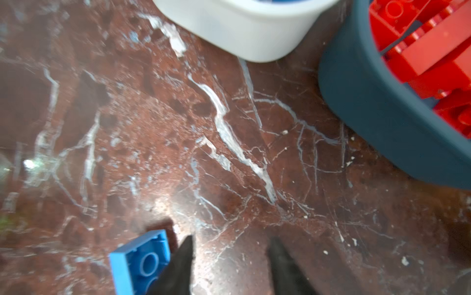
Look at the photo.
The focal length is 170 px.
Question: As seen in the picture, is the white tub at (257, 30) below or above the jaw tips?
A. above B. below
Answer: A

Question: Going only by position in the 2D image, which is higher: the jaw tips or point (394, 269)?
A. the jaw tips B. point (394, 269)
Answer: A

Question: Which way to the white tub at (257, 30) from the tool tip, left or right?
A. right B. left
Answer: A

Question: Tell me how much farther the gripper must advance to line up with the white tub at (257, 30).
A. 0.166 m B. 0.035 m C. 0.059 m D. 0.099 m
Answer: C

